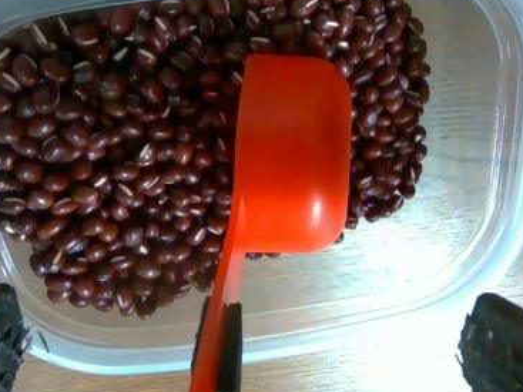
Please say distance from gripper finger tip until the container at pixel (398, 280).

15.9 centimetres, roughly.

To center the scoop on the gripper's axis, what sideways and vertical motion is required?

Approximately 1.1 centimetres right and 2.3 centimetres up.

Forward distance along the tool axis, fingertips to the scoop?

3.7 centimetres more.

